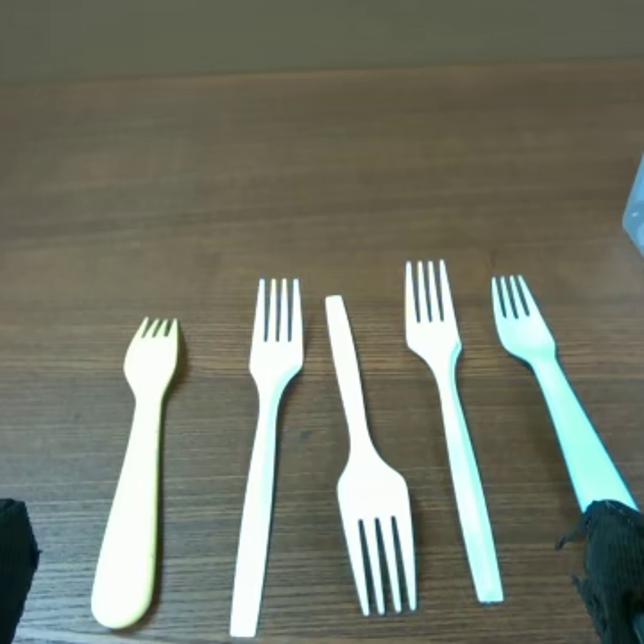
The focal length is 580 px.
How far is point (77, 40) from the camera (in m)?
0.551
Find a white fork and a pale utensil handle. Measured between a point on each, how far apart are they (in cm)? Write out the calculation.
White fork: pixel (278, 333), depth: about 31.0 cm
Pale utensil handle: pixel (126, 564), depth: about 22.2 cm
Gap across the image: about 10.2 cm
Depth gap = 31.0 - 22.2 = 8.8 cm
Straight-line distance = sqrt(gap across the image^2 + depth gap^2) = sqrt(10.2^2 + 8.8^2) = 13.5 cm
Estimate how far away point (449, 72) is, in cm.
53.8
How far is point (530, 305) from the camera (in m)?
0.312
